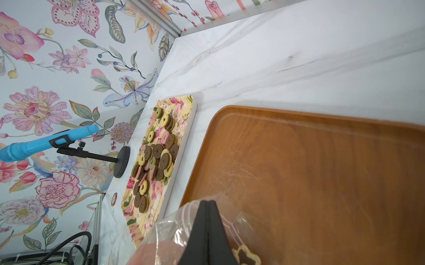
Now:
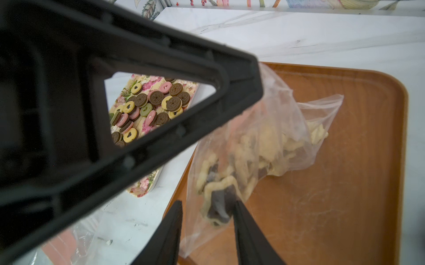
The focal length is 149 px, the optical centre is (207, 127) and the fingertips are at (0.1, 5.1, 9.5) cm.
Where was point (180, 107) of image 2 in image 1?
[170, 163]
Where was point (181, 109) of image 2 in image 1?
[172, 165]
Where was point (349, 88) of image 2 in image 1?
[364, 151]
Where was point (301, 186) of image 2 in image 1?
out of view
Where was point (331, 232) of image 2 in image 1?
out of view
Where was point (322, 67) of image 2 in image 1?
[314, 114]
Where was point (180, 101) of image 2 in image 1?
[169, 158]
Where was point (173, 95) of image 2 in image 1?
[167, 149]
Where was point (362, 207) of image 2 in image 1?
out of view
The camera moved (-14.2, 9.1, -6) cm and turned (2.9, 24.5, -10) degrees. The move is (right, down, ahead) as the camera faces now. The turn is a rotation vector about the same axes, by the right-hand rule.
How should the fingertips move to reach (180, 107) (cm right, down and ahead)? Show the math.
Match in image 1: (170, 163)
Lens distortion: small
Corrected for the turn = (170, 163) rotated by (-2.9, -24.5, 10) degrees = (79, 166)
Disparity in x = 79 - 180 = -101 px
Pixels from centre = 79 - 207 = -128 px
Depth = (focal length * move right - pixels from centre * move ahead) / disparity = (149 * (-14.2) - (-128) * (-6)) / (-101) = (-2115.8 - 768) / (-101) = -2883.8 / (-101) = 28.6 cm
Right of the camera ~ -5.3 cm
Down from the camera ~ -3.4 cm
Offset = (right, down, depth) - fingertips = (-5.3, -3.4, 28.6) - (0.1, 5.1, 9.5) = (-5.4, -8.5, 19.1) cm
Would closing now pinch that exact spot? no
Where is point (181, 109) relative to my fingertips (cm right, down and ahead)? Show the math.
Match in image 1: (172, 165)
Lens distortion: small
Corrected for the turn = (172, 165) rotated by (-2.9, -24.5, 10) degrees = (81, 169)
Disparity in x = 81 - 181 = -100 px
Pixels from centre = 81 - 207 = -126 px
Depth = (focal length * move right - pixels from centre * move ahead) / disparity = (149 * (-14.2) - (-126) * (-6)) / (-100) = (-2115.8 - 756) / (-100) = -2871.8 / (-100) = 28.7 cm
Right of the camera ~ -5.0 cm
Down from the camera ~ -3.2 cm
Offset = (right, down, depth) - fingertips = (-5.0, -3.2, 28.7) - (0.1, 5.1, 9.5) = (-5.1, -8.3, 19.2) cm
Would closing now pinch that exact spot? no
